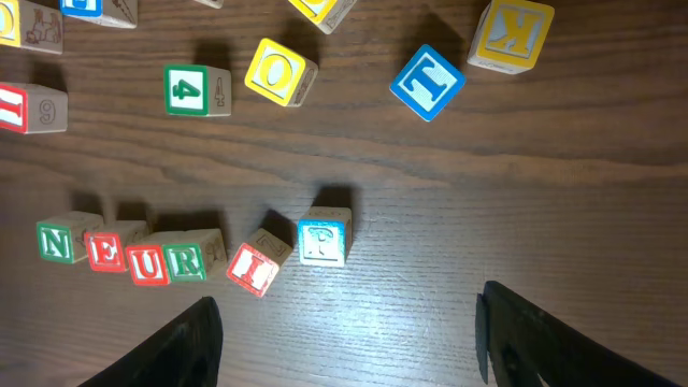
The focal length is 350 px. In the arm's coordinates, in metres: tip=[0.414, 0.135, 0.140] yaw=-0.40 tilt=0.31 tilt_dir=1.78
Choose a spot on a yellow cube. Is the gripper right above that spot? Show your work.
Yellow cube: at (514, 25)
Spot straight below the gripper: (381, 206)
Gap right in the picture ≈ 0.066 m
Gap up in the picture ≈ 0.103 m
Picture right, in the arm's axes = (cos(yaw), sin(yaw)) = (cos(-0.40), sin(-0.40)) = (0.921, -0.389)
Picture up, in the arm's axes = (-sin(yaw), cos(yaw)) = (0.389, 0.921)
Move = gap right · picture right + gap up · picture up = 0.066 · (0.921, -0.389) + 0.103 · (0.389, 0.921) = (0.101, 0.069) m
New position = tip + move = (0.414, 0.135) + (0.101, 0.069) = (0.515, 0.204) m
Distance to move = √(0.101² + 0.069²) = 0.122 m
Lined up (within 0.02 m)? 0.122 ≥ 0.02, so no
